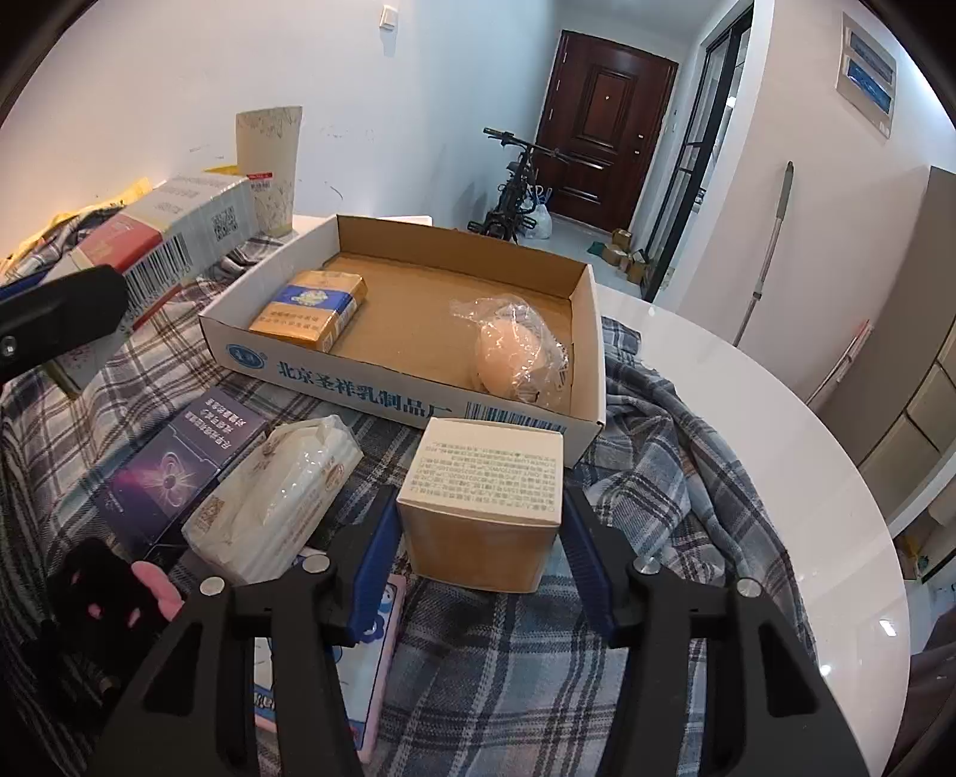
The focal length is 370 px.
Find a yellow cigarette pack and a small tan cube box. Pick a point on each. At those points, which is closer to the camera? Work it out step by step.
Yellow cigarette pack: at (316, 306), depth ≈ 22.3 cm
Small tan cube box: at (479, 497), depth ≈ 10.5 cm
Comparison: 10.5 < 22.3
Closer: small tan cube box
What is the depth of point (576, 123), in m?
2.836
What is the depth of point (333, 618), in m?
0.062
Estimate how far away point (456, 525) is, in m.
0.105
